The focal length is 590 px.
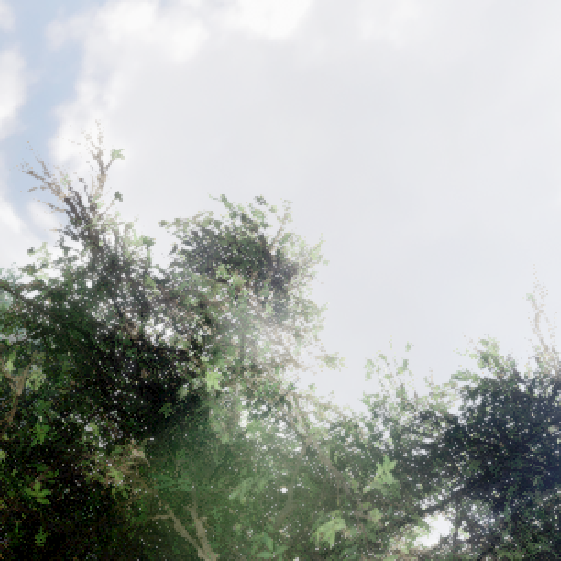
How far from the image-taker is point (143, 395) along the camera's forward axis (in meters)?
3.45

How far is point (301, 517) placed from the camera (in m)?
4.19

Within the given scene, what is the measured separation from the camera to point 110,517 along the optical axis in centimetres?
225

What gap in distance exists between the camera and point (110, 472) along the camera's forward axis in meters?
2.22

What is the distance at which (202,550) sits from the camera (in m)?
1.32
